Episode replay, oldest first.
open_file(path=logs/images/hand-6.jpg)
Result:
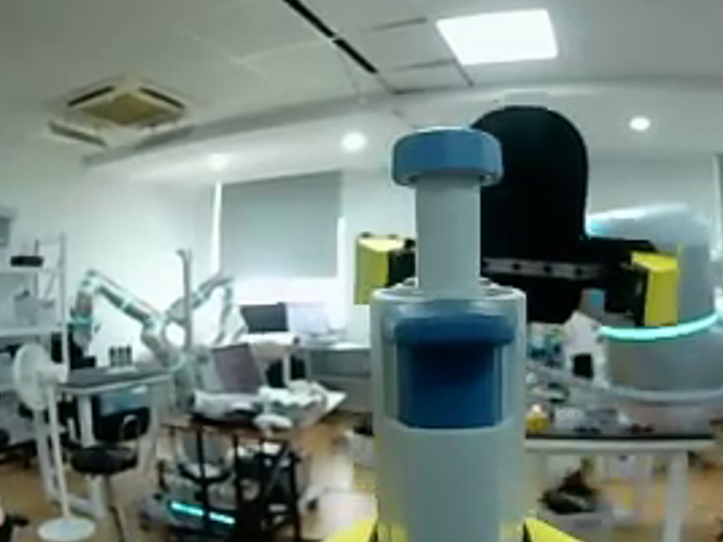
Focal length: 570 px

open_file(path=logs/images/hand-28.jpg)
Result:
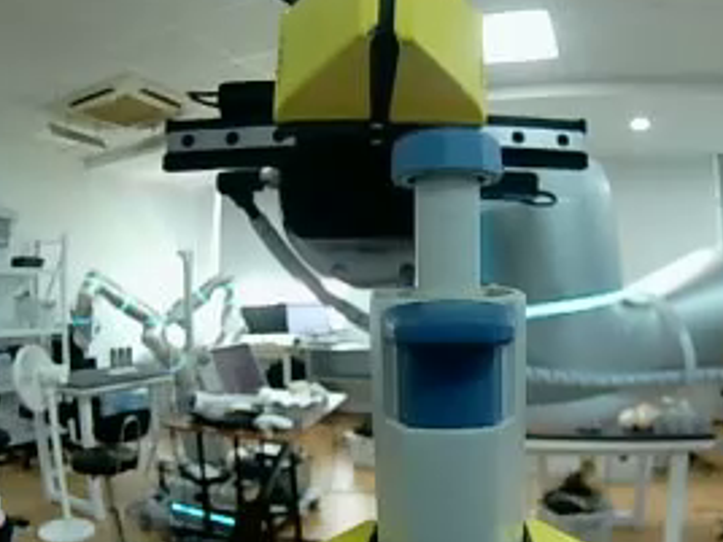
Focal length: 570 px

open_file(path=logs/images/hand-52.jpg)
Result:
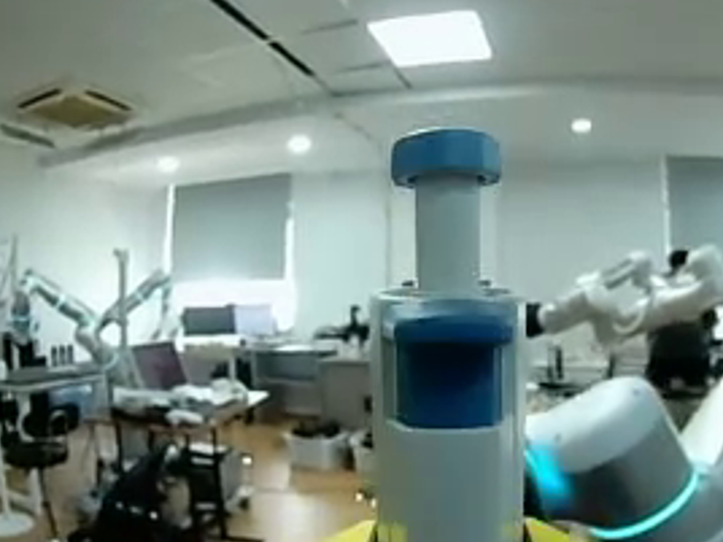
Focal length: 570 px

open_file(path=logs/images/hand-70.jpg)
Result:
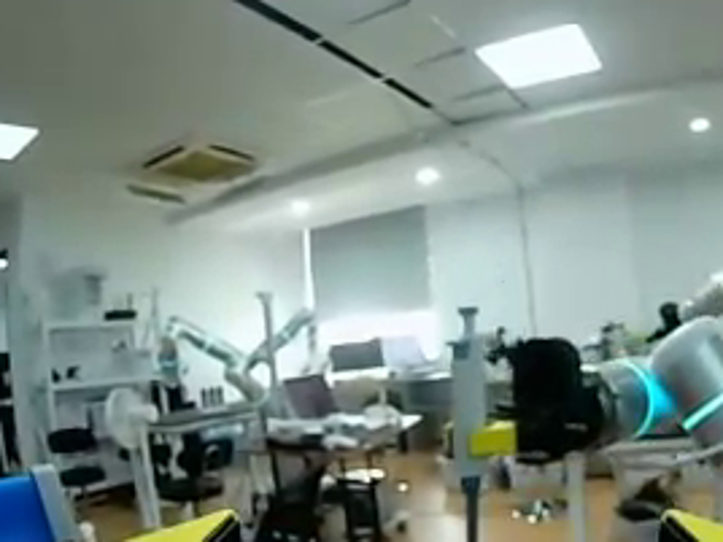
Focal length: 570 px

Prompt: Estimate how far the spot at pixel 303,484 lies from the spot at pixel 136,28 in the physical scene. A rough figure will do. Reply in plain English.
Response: The direct distance between the spot at pixel 136,28 and the spot at pixel 303,484 works out to 2.3 m.

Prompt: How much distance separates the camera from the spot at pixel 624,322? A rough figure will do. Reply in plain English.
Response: The distance from the camera to the spot at pixel 624,322 is 4.7 m.

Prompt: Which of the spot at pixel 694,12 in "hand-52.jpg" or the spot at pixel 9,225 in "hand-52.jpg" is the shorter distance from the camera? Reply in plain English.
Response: For the spot at pixel 694,12 in "hand-52.jpg" versus the spot at pixel 9,225 in "hand-52.jpg", closer to the camera is the spot at pixel 694,12 in "hand-52.jpg".

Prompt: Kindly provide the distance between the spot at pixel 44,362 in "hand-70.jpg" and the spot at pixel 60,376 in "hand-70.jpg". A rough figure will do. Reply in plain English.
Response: Straight-line distance, the spot at pixel 44,362 in "hand-70.jpg" to the spot at pixel 60,376 in "hand-70.jpg": 0.3 m.

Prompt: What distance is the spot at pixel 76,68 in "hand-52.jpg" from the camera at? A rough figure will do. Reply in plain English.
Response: The depth of the spot at pixel 76,68 in "hand-52.jpg" is 3.2 m.

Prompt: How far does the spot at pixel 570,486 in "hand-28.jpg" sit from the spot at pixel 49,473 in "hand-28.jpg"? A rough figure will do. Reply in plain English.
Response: In the real scene, the spot at pixel 49,473 in "hand-28.jpg" and the spot at pixel 570,486 in "hand-28.jpg" are separated by 3.0 m, point to point.

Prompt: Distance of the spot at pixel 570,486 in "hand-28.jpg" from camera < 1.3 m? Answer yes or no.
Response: no

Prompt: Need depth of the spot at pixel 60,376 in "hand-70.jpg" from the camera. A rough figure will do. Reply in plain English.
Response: In camera coordinates, the spot at pixel 60,376 in "hand-70.jpg" has a depth of 4.3 m.

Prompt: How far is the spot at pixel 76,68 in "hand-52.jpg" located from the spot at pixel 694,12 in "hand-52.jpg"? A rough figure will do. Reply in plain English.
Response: Measured point to point, the spot at pixel 76,68 in "hand-52.jpg" and the spot at pixel 694,12 in "hand-52.jpg" are 3.6 m apart.

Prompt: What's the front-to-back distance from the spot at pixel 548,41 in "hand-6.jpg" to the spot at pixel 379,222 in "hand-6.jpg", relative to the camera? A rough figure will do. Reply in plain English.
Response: The depth gap between the spot at pixel 548,41 in "hand-6.jpg" and the farther spot at pixel 379,222 in "hand-6.jpg" is 2.8 m.

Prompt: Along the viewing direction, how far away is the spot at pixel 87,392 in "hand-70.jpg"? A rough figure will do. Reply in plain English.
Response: The spot at pixel 87,392 in "hand-70.jpg" has a depth from the camera of 4.5 m.

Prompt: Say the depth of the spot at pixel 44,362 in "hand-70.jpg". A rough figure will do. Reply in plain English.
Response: The distance from the camera to the spot at pixel 44,362 in "hand-70.jpg" comes out to 4.1 m.

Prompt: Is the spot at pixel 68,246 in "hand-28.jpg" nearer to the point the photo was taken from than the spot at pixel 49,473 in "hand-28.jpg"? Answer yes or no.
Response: no

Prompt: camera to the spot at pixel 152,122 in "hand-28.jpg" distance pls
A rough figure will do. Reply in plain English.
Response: The depth at the spot at pixel 152,122 in "hand-28.jpg" is 4.2 m.

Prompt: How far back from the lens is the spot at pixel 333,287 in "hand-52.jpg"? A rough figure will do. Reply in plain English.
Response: The spot at pixel 333,287 in "hand-52.jpg" sits 5.6 m from the camera.

